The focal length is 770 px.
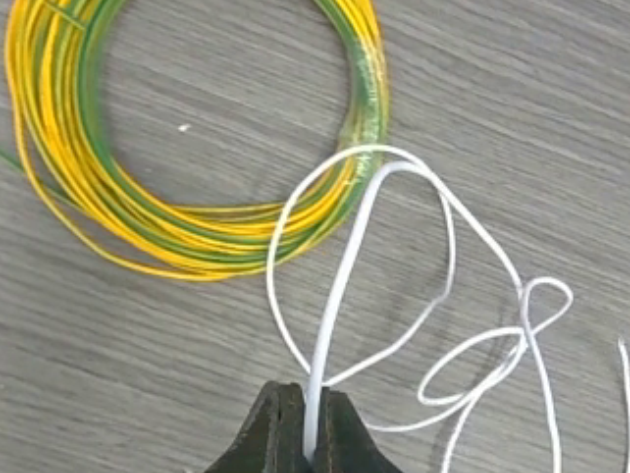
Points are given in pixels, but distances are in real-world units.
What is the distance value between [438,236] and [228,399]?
0.302 ft

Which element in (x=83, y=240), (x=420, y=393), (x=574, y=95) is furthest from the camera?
(x=574, y=95)

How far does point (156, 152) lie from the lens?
0.259 metres

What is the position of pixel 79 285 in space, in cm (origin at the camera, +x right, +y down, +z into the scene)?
(-7.6, 1.6, 24.9)

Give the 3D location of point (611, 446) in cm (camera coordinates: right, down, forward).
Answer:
(10.9, 7.7, 27.4)

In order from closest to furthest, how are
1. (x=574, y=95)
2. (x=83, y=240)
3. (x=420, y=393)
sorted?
(x=83, y=240)
(x=420, y=393)
(x=574, y=95)

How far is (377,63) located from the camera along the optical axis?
0.262 metres

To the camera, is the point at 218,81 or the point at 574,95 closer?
the point at 218,81

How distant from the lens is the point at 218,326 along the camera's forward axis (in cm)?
25.5

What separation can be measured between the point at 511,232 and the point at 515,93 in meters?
0.051

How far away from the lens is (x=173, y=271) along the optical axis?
254 millimetres

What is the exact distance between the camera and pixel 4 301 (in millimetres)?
245

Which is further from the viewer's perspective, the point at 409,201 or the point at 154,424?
the point at 409,201

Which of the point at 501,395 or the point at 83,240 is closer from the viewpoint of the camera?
the point at 83,240

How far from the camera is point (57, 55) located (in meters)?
0.246

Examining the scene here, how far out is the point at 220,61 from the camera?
10.50 inches

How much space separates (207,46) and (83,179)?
2.52 inches

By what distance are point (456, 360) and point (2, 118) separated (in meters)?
0.171

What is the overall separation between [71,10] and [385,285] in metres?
0.134

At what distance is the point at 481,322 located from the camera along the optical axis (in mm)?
271

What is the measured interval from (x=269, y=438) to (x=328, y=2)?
0.188 meters

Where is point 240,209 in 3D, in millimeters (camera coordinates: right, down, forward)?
(-25, -9, 258)

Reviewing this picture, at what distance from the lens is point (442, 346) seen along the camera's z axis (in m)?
0.268
